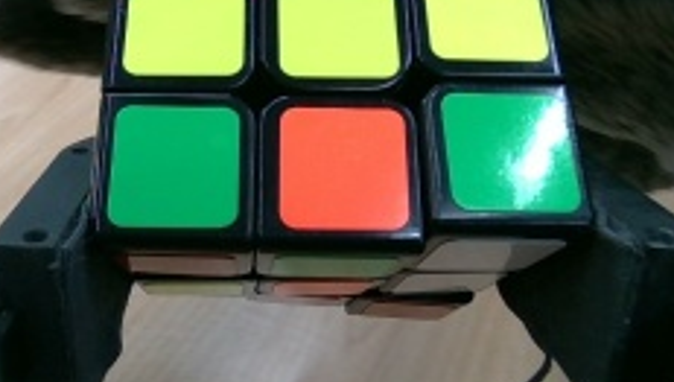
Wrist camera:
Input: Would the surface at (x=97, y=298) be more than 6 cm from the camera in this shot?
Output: Yes.
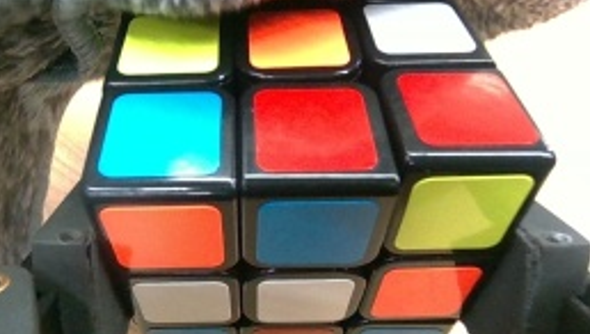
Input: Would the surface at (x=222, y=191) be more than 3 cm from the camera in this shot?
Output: Yes.
